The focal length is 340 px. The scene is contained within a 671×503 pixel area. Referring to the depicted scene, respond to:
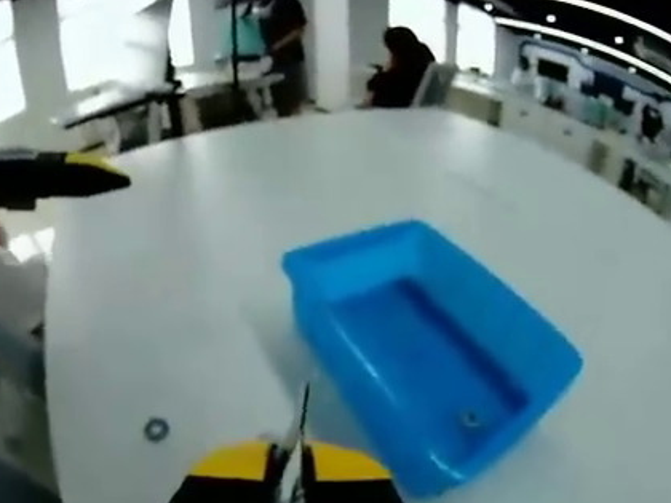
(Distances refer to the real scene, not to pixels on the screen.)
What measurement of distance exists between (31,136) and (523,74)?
663.5cm

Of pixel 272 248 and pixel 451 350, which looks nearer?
pixel 451 350

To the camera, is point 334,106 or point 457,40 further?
point 457,40

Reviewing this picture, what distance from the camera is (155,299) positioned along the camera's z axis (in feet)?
0.812

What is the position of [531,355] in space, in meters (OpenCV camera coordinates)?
(0.129, 0.063, 0.186)

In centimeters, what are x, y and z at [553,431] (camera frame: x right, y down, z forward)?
(15.4, 11.5, 17.0)

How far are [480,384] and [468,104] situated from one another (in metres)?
3.523

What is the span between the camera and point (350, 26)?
10.612ft

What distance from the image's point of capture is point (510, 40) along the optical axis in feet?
14.644

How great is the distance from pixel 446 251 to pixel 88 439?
275 millimetres

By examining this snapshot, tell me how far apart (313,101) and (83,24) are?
10.059 ft

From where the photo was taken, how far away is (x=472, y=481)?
0.147 metres

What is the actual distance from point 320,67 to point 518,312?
14.085 ft

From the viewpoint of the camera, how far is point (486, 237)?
37.0 cm

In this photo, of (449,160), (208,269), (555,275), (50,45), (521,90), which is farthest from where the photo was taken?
(521,90)

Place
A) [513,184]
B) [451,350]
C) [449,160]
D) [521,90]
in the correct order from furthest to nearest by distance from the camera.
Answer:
[521,90], [449,160], [513,184], [451,350]

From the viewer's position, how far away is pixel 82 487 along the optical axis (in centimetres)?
11.3

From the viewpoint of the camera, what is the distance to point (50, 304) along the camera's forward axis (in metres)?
0.226

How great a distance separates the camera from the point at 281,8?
1823 millimetres

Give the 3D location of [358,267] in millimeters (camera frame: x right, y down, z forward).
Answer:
(17, 12, 252)

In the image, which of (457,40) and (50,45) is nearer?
(50,45)

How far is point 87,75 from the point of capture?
8.677 ft

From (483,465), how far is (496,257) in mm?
262
